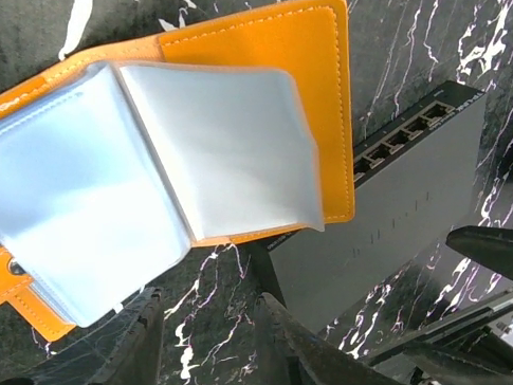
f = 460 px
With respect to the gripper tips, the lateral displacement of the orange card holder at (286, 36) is 2.5 cm to the right.
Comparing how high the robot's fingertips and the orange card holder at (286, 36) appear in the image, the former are lower.
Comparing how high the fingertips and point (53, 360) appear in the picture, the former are higher.
